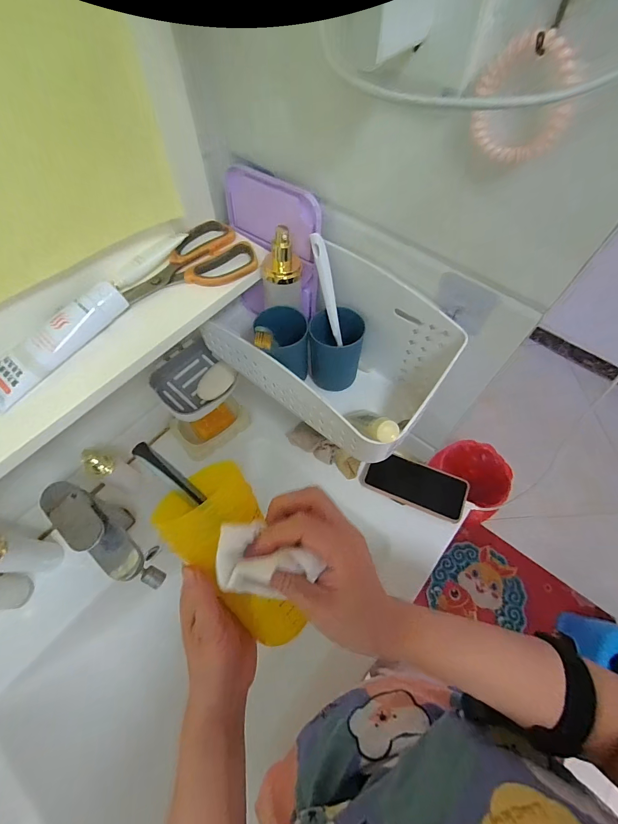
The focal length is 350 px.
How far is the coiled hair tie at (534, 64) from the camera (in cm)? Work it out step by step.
Endpoints: (525, 32), (525, 161)
Physical span ≈ 7.6 cm
Apparent span = 161 - 32 = 129 px
Depth = focal length · physical span / apparent span = 350 · 7.6 / 129 = 20.6 cm
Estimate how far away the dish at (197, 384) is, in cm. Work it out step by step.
Endpoints: (172, 416), (229, 366)
Physical span ≈ 12.0 cm
Apparent span = √((229 - 172)² + (416 - 366)²) = 76 px
Depth = focal length · physical span / apparent span = 350 · 12.0 / 76 = 55.3 cm
